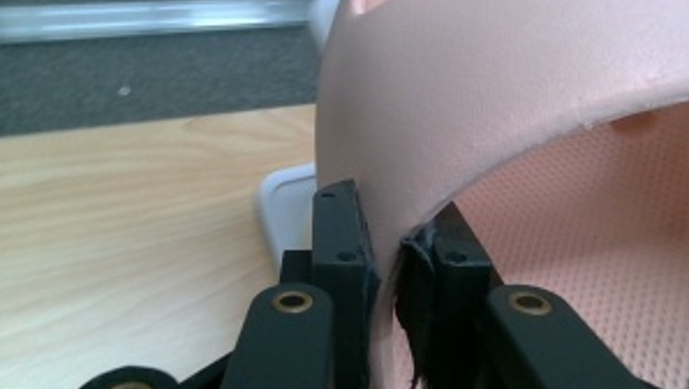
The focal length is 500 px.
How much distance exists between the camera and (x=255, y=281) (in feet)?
1.025

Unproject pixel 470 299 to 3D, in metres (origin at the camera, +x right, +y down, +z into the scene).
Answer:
(0.020, 0.017, 0.080)

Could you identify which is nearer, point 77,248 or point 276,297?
point 276,297

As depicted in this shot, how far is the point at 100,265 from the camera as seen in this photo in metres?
0.290

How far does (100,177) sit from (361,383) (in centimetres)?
28.1

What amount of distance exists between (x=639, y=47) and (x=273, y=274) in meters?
0.265

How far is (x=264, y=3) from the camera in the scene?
126.6 cm

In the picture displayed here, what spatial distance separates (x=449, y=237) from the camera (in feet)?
0.286

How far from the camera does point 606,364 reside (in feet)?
0.201

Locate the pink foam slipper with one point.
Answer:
(576, 89)

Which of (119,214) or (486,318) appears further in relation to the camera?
(119,214)

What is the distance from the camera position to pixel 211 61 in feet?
3.804

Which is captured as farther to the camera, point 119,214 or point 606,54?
point 119,214

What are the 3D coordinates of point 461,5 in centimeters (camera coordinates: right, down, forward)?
(2.2, -3.5, 9.6)

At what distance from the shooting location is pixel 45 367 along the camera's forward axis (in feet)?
0.853

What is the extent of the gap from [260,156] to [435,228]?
10.70 inches

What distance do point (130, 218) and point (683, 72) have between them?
0.296m

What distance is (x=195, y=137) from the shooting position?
342 millimetres
